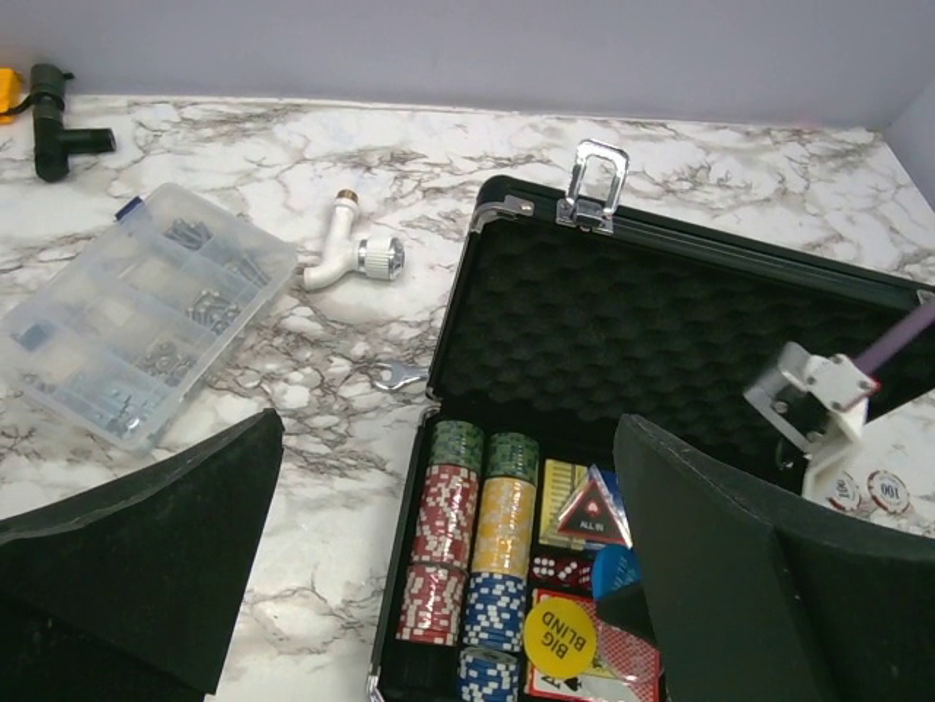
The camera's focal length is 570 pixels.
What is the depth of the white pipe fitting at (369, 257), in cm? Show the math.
Actual size ≈ 7.3 cm
Endpoints: (326, 238), (399, 271)
Size in the image = √((399 - 326)² + (271 - 238)²) = 80 px
Distance = focal length · actual size / size in the image = 570 · 7.3 / 80 = 52.0 cm
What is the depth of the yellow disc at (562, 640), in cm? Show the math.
Actual size ≈ 5.0 cm
Endpoints: (532, 610), (588, 666)
Size in the image = √((588 - 532)² + (666 - 610)²) = 79 px
Distance = focal length · actual size / size in the image = 570 · 5.0 / 79 = 36.1 cm
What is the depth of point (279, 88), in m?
0.612
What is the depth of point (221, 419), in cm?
44.2
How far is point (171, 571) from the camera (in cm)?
9.6
